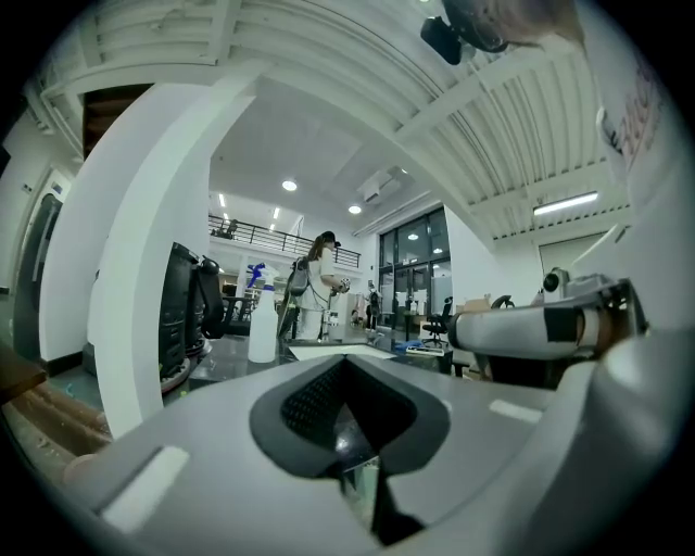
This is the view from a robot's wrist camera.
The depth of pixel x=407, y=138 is 1.3 meters.
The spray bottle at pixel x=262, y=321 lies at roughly 0.4 meters from the camera.
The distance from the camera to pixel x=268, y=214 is 6.7 meters.
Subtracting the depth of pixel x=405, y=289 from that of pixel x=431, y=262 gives -0.8 meters.
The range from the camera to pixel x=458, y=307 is 3.7 meters.
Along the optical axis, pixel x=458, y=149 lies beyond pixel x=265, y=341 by 0.9 meters.
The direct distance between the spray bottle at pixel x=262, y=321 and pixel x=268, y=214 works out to 7.7 meters.
